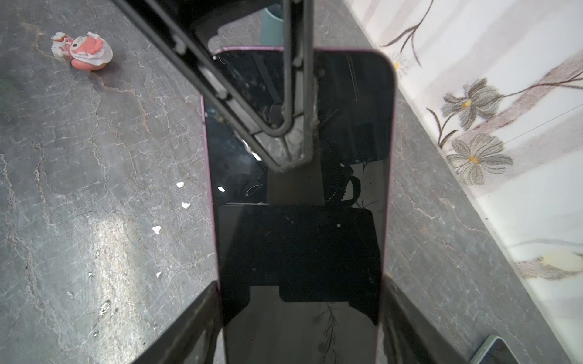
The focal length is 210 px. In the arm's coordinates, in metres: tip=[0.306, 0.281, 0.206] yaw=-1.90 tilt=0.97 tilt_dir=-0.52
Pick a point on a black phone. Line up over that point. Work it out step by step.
Black phone: at (300, 223)
Spot straight below the gripper: (296, 292)
Gap right in the image ≈ -0.003 m
Gap up in the image ≈ 0.024 m
Image right, in the arm's axes = (cos(yaw), sin(yaw)) = (cos(-1.90), sin(-1.90)) = (-0.323, -0.946)
Image up, in the arm's axes = (-sin(yaw), cos(yaw)) = (0.946, -0.323)
Move = gap right · image right + gap up · image up = -0.003 · (-0.323, -0.946) + 0.024 · (0.946, -0.323) = (0.024, -0.005) m
Target = tip + move = (0.306, 0.281) + (0.024, -0.005) = (0.330, 0.276) m
Length of the move = √(0.024² + (-0.005)²) = 0.025 m
Lined up before moving (within 0.02 m)? 0.025 ≥ 0.02, so no
